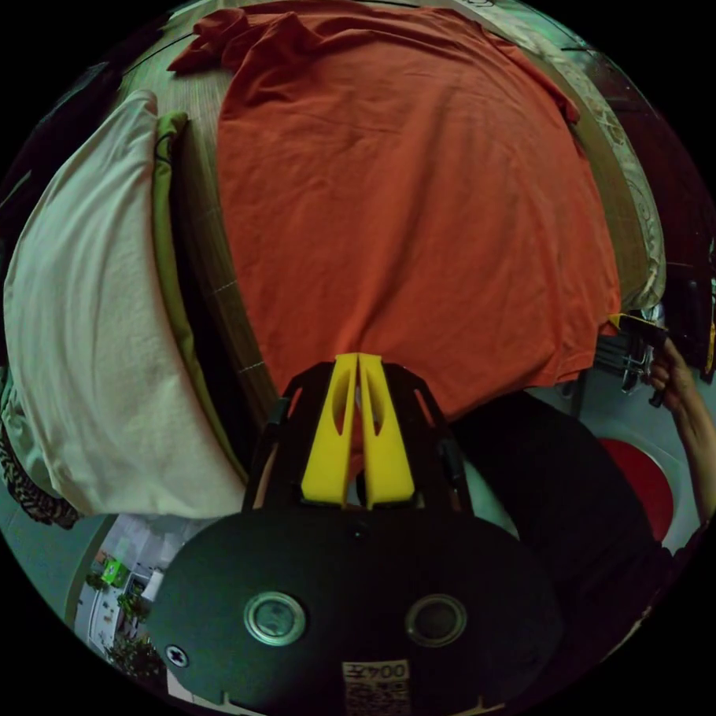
1. How far back from the point at [258, 262] is the point at [467, 317] along the optical axis in meters? Reply in plain English.
Along the viewing axis, the point at [467, 317] lies beyond the point at [258, 262] by 0.046 m.
2. Camera-wise, the point at [209, 307] or the point at [489, 267], which is closer? Reply in plain English.
In the comparison between the point at [209, 307] and the point at [489, 267], the closer to the camera is the point at [209, 307].
3. From the camera, how far is the point at [418, 308] in meters? Reply in plain English.
The point at [418, 308] is at a depth of 0.240 m.
